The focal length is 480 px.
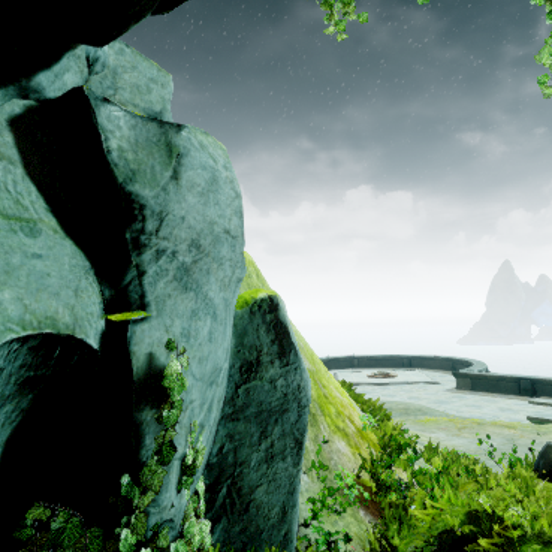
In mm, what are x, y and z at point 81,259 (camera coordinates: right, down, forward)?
(-1444, -149, 3771)

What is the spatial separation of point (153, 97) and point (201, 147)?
3.73 ft

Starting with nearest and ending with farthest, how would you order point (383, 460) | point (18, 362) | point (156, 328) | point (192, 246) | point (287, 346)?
point (18, 362), point (156, 328), point (192, 246), point (287, 346), point (383, 460)

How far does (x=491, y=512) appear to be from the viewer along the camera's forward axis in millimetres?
5278

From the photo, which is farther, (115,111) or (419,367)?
(419,367)

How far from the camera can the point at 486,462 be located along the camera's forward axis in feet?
35.0

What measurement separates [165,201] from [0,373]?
174 centimetres

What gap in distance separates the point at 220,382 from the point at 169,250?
145 cm

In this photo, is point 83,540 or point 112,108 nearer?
point 83,540

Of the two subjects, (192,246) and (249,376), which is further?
(249,376)

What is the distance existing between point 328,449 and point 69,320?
4.81 meters

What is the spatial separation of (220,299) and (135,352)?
4.11 feet

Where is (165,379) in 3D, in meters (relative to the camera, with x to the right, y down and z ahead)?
(-0.82, 0.76, 3.82)

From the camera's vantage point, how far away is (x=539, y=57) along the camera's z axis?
12.9 ft

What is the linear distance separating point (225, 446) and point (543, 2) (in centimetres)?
515

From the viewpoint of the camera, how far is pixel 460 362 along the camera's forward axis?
100ft

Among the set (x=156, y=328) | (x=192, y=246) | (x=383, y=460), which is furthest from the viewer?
(x=383, y=460)

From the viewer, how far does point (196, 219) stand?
4518mm

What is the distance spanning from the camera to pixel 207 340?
4544mm

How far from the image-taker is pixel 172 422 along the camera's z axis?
390 cm

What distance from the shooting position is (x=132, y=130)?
13.7ft

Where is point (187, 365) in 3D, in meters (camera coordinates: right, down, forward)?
(-0.69, 0.70, 4.04)

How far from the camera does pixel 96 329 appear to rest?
368 cm
